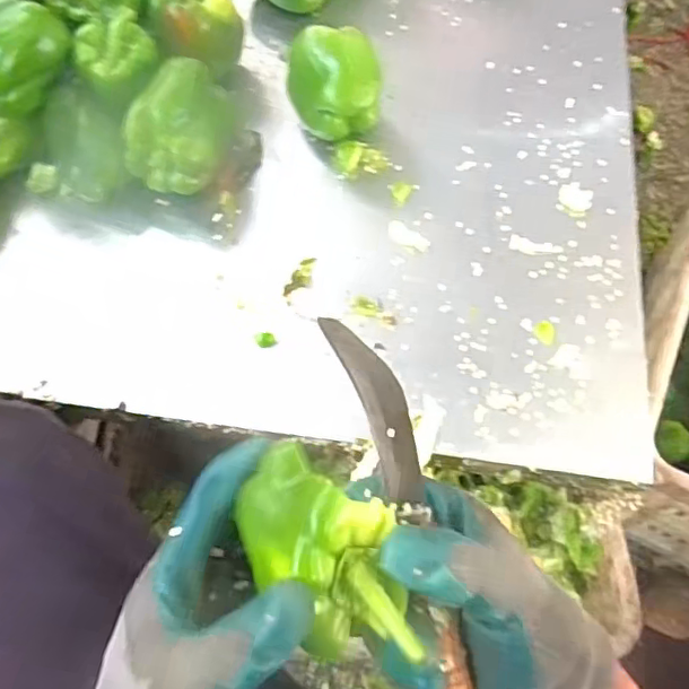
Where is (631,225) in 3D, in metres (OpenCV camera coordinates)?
(0.272, -0.113, 0.609)

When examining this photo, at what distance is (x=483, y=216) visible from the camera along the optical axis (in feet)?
2.037

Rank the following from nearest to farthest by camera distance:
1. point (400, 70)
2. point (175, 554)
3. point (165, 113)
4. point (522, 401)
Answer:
point (175, 554) < point (522, 401) < point (165, 113) < point (400, 70)

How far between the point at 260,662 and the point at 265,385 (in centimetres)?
30.1

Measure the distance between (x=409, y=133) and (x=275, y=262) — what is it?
0.683 feet

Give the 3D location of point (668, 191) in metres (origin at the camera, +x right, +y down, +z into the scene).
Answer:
(0.550, -0.260, 1.095)

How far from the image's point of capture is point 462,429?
1.710 ft

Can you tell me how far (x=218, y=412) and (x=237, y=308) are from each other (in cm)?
9.9

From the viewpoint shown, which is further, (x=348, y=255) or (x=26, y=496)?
(x=348, y=255)

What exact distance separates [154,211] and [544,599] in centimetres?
52.2

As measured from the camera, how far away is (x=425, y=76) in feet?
2.349

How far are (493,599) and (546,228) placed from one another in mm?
409

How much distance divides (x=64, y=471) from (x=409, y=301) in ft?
1.028

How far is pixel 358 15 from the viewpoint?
0.771 metres

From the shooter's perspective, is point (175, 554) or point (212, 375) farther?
point (212, 375)

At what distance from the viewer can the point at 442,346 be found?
0.557 m

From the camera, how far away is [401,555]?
0.293 meters

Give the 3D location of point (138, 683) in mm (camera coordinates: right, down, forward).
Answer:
(-90, 149, 282)

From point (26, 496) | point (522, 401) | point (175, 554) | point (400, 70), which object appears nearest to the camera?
point (175, 554)

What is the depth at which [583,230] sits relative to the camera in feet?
1.996

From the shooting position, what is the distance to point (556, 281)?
58.2cm

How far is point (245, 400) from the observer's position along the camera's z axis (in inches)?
21.60

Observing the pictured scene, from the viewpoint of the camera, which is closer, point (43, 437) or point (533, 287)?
point (43, 437)
